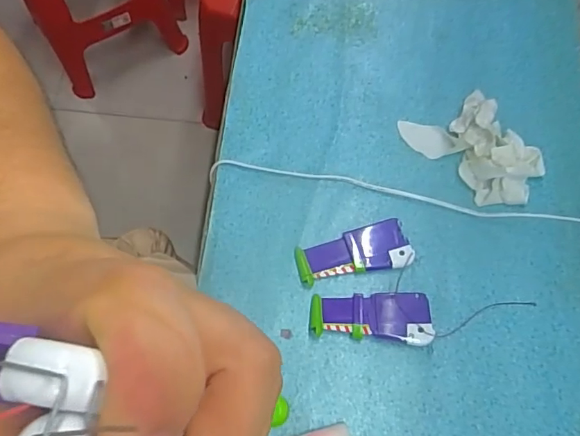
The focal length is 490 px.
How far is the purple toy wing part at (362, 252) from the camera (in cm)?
51.4
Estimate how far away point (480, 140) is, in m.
0.516
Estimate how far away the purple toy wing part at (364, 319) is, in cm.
48.8
